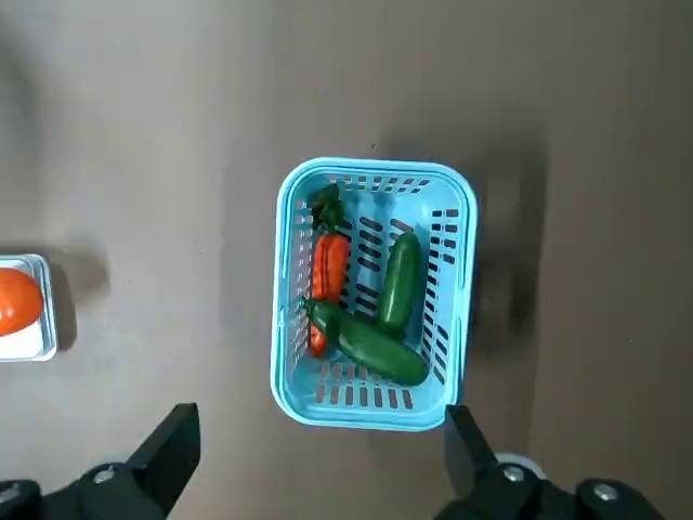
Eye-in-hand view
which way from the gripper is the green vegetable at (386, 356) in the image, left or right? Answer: right
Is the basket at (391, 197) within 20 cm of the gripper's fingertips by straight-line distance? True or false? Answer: false
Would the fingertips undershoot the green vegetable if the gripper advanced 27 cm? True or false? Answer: true
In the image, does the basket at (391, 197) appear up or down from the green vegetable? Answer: up
